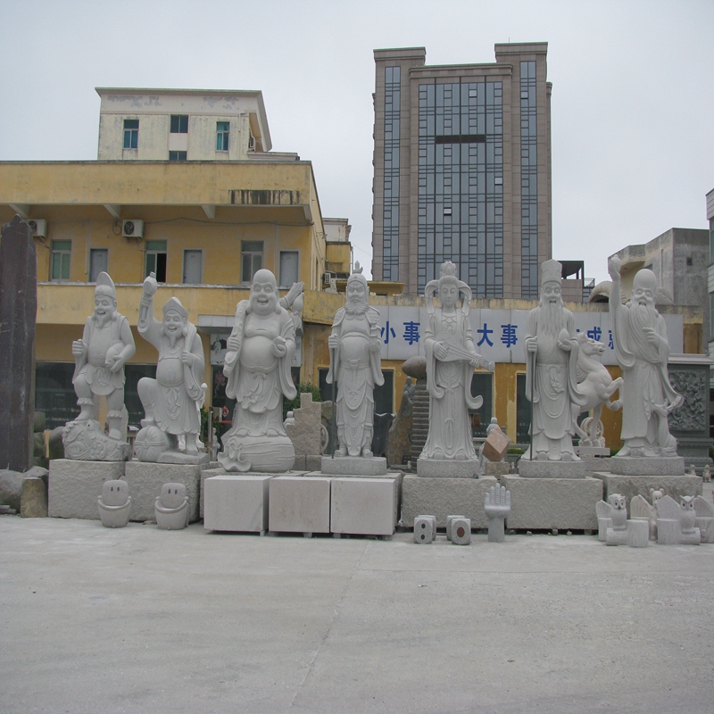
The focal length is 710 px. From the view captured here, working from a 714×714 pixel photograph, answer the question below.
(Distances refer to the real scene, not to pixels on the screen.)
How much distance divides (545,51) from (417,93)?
8247mm

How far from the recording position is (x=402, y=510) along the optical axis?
24.6ft

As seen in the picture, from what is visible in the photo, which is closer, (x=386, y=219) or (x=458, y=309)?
(x=458, y=309)

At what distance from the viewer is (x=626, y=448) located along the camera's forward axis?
7941 mm

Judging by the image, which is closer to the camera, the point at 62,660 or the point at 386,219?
the point at 62,660

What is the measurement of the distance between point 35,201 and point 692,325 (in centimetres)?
1837

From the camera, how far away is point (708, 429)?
16406 mm

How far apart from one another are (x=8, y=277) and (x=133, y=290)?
8657 mm

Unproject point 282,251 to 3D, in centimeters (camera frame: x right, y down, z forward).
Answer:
(-209, -296, 1989)

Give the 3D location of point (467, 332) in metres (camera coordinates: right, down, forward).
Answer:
(1.22, -0.27, 7.86)

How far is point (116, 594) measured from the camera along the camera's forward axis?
15.8 feet

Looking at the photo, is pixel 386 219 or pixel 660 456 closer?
pixel 660 456

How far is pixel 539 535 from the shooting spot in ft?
24.3

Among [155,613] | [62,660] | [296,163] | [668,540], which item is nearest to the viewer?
[62,660]

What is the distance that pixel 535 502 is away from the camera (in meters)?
7.48

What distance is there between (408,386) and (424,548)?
7.26 m

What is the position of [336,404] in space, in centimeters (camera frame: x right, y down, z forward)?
(-24, 54, 809)

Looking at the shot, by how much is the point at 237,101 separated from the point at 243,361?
2056 cm

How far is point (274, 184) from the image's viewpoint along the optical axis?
60.5 feet

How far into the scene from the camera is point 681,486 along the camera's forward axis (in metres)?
7.53

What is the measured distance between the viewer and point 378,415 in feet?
49.9

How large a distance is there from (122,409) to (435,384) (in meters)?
3.85

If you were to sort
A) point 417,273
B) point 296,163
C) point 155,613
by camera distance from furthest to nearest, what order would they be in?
point 417,273 > point 296,163 > point 155,613
